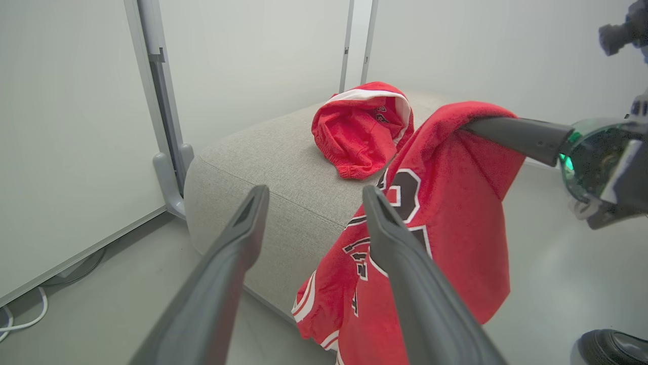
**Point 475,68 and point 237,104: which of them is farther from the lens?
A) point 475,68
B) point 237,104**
A

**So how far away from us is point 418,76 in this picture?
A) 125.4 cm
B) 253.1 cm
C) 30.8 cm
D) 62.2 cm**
A

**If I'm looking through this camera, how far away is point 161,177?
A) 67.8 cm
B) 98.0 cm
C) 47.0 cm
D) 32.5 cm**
A

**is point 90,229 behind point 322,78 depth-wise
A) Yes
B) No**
B

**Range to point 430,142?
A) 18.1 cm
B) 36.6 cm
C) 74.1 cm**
A

